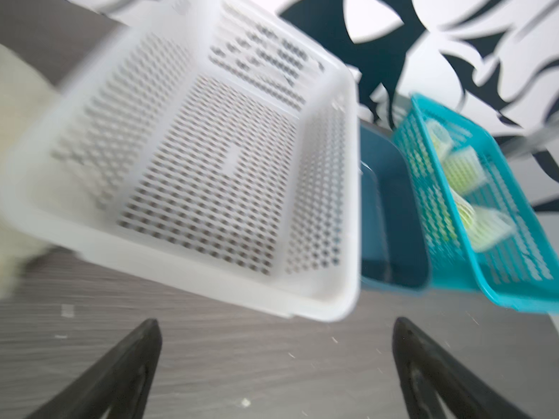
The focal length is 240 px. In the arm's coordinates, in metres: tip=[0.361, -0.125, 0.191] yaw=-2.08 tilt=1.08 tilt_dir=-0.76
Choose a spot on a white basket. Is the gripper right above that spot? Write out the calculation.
White basket: at (185, 170)
Going straight down, the gripper lands at: (196, 345)
Offset right in the picture ≈ -0.043 m
Offset up in the picture ≈ 0.177 m
Picture right, in the arm's axes = (cos(yaw), sin(yaw)) = (cos(-2.08), sin(-2.08)) = (-0.487, -0.873)
Picture up, in the arm's axes = (-sin(yaw), cos(yaw)) = (0.873, -0.487)
Move = offset right * picture right + offset up * picture up = -0.043 * (-0.487, -0.873) + 0.177 * (0.873, -0.487) = (0.175, -0.049) m
New position = tip + move = (0.361, -0.125) + (0.175, -0.049) = (0.536, -0.174) m
Distance to move = sqrt(0.175^2 + (-0.049)^2) = 0.182 m
Lined up (within 0.02 m)? 0.182 >= 0.02, so no
